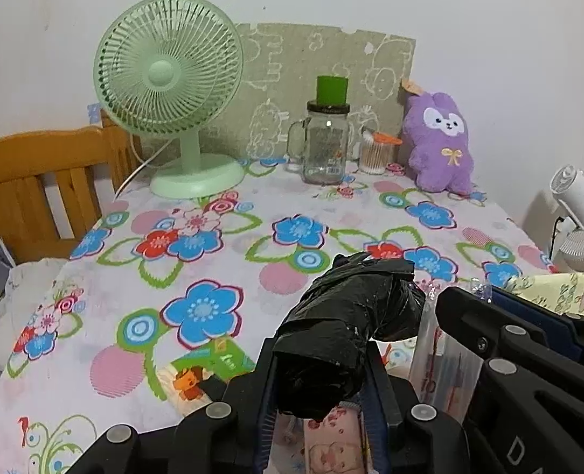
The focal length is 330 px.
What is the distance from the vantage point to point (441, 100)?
1.954 ft

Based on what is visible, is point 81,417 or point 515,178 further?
point 515,178

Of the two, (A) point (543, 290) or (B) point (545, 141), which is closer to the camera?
(A) point (543, 290)

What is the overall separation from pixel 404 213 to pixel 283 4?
1.490ft

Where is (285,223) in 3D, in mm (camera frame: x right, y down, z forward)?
(-9, -19, 462)

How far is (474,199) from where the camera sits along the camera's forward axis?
0.566m

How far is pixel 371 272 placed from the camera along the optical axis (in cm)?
12.2

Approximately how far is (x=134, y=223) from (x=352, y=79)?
0.483m

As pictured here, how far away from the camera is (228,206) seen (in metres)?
0.503

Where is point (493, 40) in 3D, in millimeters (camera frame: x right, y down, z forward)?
(430, -452, 540)

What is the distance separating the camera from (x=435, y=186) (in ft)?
1.858

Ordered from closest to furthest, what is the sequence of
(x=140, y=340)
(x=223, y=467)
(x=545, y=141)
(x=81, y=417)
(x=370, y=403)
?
(x=223, y=467)
(x=370, y=403)
(x=81, y=417)
(x=140, y=340)
(x=545, y=141)

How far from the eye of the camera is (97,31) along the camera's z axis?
50.0 cm

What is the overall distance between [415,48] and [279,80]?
0.288 m

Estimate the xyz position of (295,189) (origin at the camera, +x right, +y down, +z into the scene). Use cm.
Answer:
(0.5, -8.1, 56.0)

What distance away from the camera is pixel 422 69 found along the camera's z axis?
592mm

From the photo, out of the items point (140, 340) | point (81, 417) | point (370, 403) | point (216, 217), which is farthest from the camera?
point (216, 217)

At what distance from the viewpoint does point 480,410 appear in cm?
5.6

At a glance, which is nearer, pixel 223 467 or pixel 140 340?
pixel 223 467

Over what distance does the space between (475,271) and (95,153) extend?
73.6cm

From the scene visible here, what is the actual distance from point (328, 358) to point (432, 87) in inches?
27.41

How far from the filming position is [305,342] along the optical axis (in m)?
0.096

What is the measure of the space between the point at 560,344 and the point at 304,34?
0.643 m
